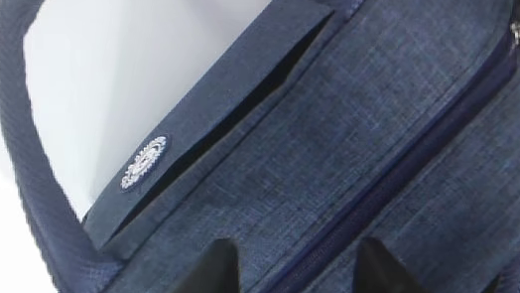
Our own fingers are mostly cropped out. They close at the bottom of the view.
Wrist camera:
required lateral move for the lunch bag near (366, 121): Right.
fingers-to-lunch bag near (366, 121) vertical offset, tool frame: 2.6cm up.
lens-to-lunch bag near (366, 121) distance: 15.9cm.
